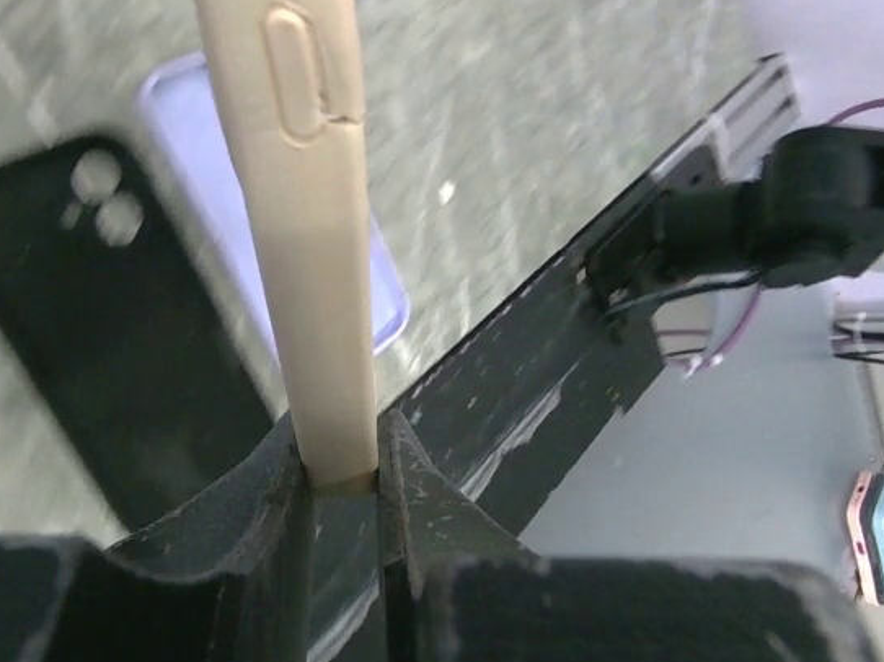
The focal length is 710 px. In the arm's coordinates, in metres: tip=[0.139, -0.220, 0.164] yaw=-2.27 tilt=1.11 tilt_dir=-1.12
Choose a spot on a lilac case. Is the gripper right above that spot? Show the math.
Lilac case: at (178, 114)
Where the gripper would land: (110, 404)
Offset right in the picture: about 0.023 m
Offset up in the picture: about 0.117 m
Picture right, in the arm's axes = (cos(yaw), sin(yaw)) = (cos(-2.27), sin(-2.27)) = (-0.644, -0.765)
Picture up, in the arm's axes = (-sin(yaw), cos(yaw)) = (0.765, -0.644)
Move = offset right * picture right + offset up * picture up = 0.023 * (-0.644, -0.765) + 0.117 * (0.765, -0.644) = (0.075, -0.093) m
Goal = tip + move = (0.139, -0.220) + (0.075, -0.093) = (0.214, -0.313) m
Length of the move = sqrt(0.075^2 + (-0.093)^2) = 0.119 m
Lined up (within 0.02 m)? 0.119 >= 0.02, so no
